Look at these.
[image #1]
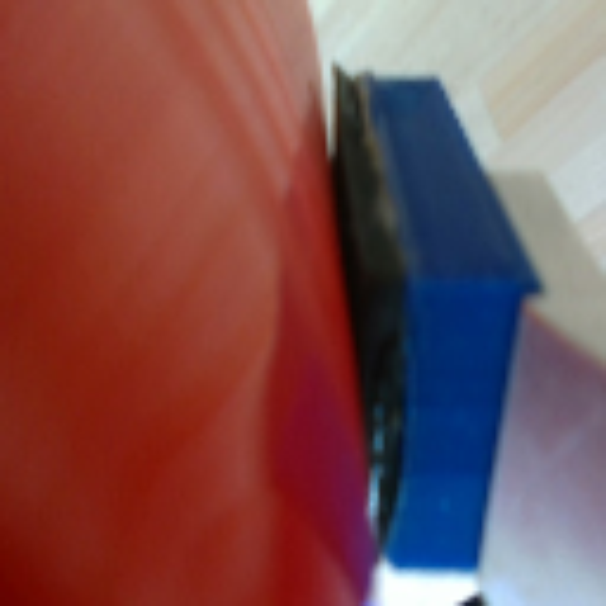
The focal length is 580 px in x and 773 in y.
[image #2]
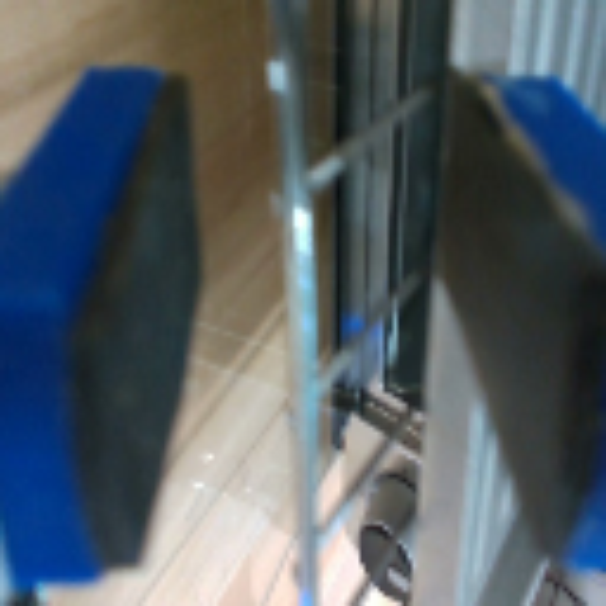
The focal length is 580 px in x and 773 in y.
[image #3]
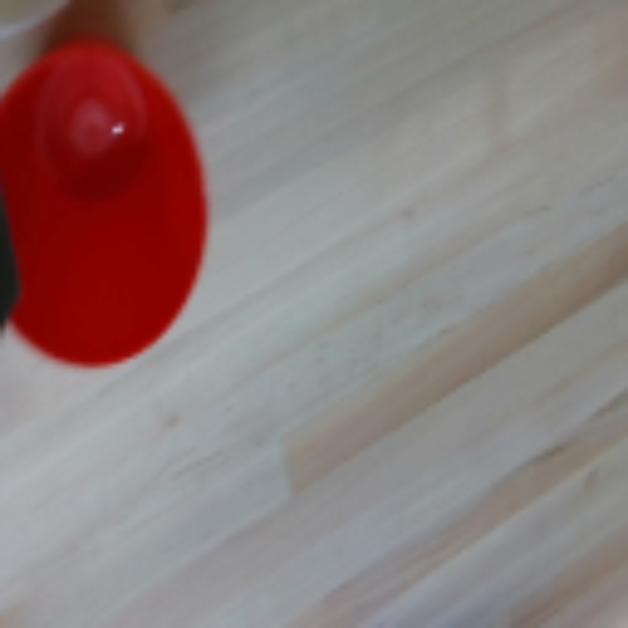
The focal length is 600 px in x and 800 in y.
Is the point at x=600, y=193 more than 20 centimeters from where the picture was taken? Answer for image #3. Yep.
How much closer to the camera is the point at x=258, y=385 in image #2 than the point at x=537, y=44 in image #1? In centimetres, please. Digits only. 3.7
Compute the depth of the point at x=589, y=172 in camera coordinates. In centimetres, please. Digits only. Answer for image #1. 31.2
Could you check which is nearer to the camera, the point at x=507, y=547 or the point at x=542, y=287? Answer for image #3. point at x=542, y=287
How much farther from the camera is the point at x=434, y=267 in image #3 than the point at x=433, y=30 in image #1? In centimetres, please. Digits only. 10.0
